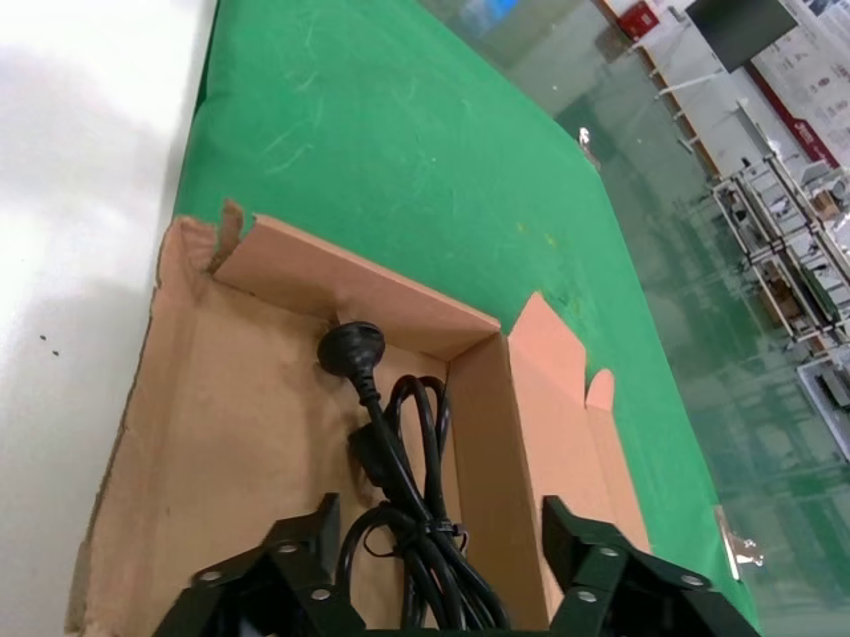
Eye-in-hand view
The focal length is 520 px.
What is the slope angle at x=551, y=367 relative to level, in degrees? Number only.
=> 21
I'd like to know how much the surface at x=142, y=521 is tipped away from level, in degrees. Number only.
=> 61
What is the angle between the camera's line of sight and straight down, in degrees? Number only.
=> 50
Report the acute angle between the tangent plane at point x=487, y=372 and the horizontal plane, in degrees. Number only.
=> 81
